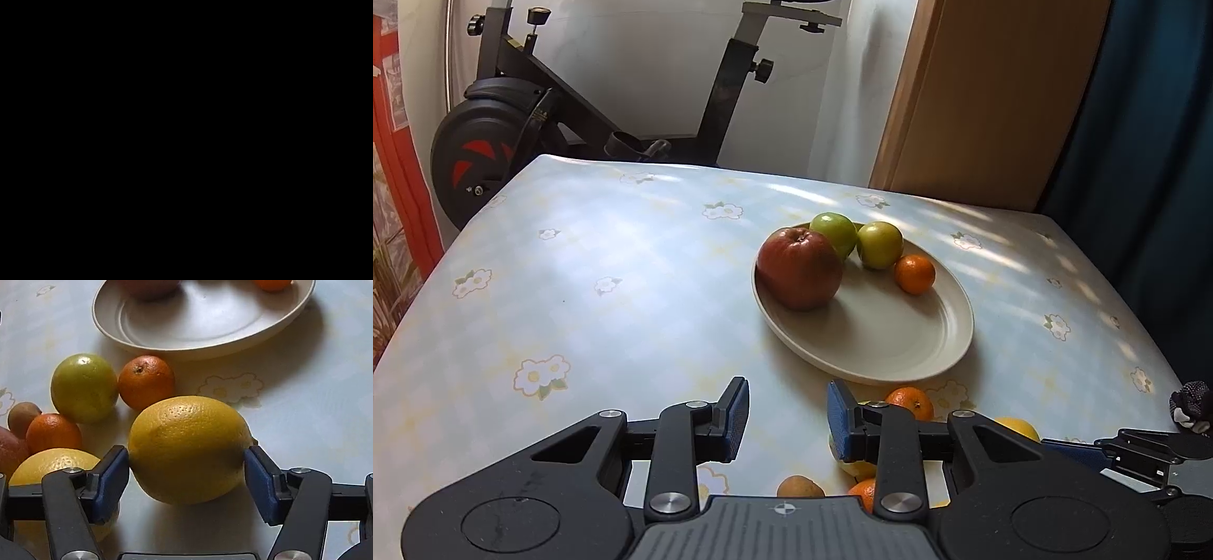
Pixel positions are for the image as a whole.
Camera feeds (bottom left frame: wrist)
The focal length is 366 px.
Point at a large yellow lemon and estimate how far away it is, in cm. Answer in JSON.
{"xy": [189, 446], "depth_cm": 13.3}
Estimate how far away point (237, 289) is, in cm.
34.6
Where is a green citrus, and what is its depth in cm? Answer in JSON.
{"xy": [84, 389], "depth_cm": 23.2}
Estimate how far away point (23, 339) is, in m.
0.368
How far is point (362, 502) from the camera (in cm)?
8.5
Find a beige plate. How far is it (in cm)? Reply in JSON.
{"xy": [204, 322], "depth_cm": 31.8}
